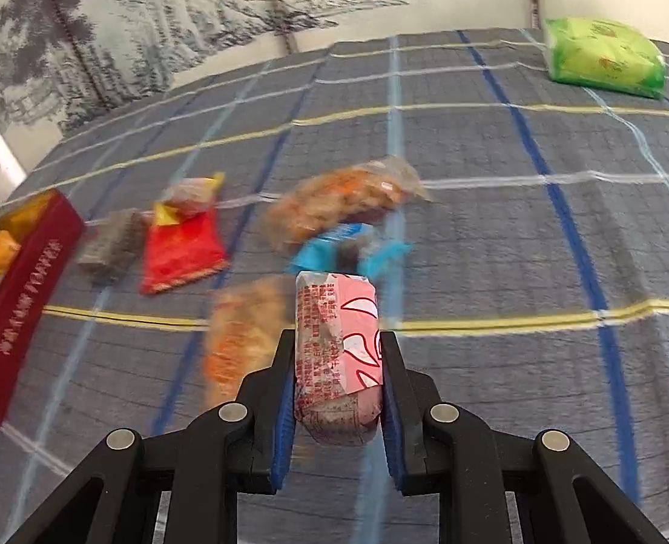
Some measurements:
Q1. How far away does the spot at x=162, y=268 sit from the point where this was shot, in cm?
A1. Looks like 22.8 centimetres.

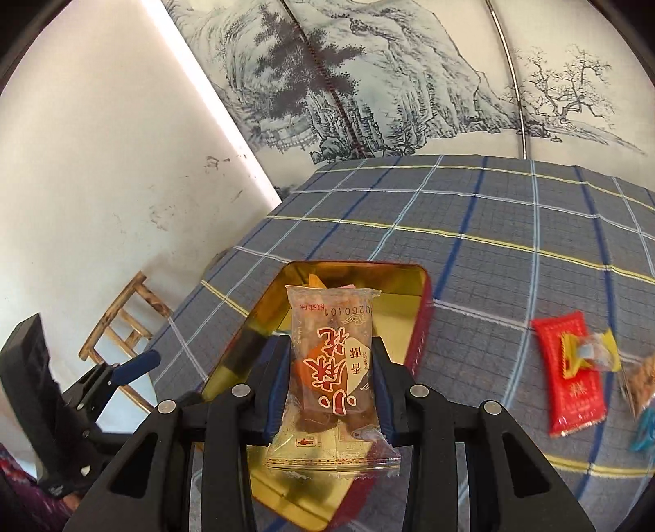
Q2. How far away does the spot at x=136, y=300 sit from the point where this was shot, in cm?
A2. Looks like 74.7 centimetres.

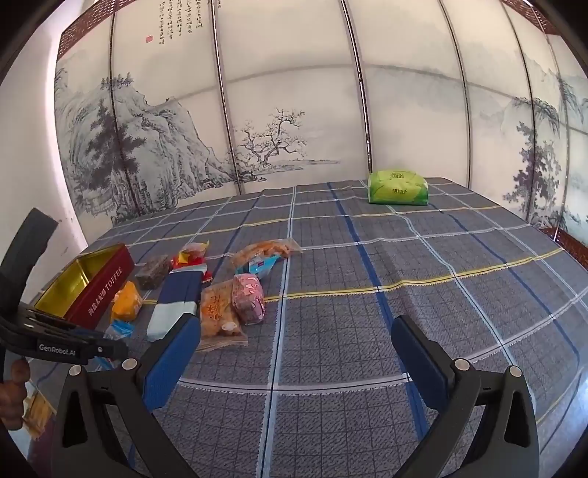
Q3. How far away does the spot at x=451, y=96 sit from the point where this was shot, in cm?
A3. Looks like 59.2 centimetres.

